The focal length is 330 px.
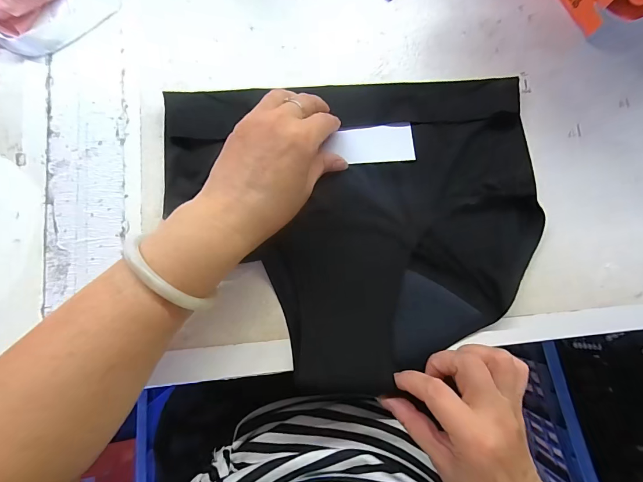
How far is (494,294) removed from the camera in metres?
0.294

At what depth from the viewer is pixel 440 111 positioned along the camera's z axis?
32.4 centimetres

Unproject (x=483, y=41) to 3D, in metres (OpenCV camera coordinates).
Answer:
(0.166, -0.205, 0.342)

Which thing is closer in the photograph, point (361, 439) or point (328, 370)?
point (328, 370)

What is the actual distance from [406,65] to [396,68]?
1.1 centimetres

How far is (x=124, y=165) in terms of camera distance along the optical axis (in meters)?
0.301

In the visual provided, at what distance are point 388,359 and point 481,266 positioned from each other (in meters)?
0.118

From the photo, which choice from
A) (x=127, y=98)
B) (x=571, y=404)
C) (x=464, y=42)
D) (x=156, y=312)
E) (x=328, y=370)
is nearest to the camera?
(x=156, y=312)

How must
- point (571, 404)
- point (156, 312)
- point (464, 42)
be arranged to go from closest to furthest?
point (156, 312) → point (464, 42) → point (571, 404)

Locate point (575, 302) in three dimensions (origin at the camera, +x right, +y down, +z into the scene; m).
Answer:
(0.235, 0.057, 0.309)

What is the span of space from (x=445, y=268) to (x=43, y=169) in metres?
0.368

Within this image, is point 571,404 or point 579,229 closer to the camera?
point 579,229

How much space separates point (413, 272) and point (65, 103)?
1.152ft

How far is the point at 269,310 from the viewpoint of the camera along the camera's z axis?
0.292 m

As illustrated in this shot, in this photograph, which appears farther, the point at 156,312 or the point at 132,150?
the point at 132,150

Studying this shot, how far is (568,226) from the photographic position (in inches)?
12.46

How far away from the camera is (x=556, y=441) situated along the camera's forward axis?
0.666 m

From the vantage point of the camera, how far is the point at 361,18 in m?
0.336

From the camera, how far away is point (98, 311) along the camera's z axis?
0.193 m

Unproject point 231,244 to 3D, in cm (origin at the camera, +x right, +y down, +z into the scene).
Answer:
(-5.9, 0.2, 21.9)

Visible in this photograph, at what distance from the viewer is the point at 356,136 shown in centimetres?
31.2

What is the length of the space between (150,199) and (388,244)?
8.52 inches

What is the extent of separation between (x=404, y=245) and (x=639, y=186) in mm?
241
